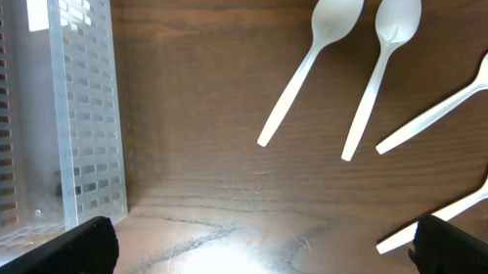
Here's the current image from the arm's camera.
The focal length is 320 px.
the white basket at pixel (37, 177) left or right of hand = left
the white spoon at pixel (341, 1) side relative to gripper (left/right) = right
Camera frame vertical offset sign from the gripper axis for the white spoon at pixel (341, 1) = up
forward gap from the gripper tips along the gripper's pointing direction to the white basket = 17.8 centimetres
range to the white spoon at pixel (341, 1) = 27.3 centimetres
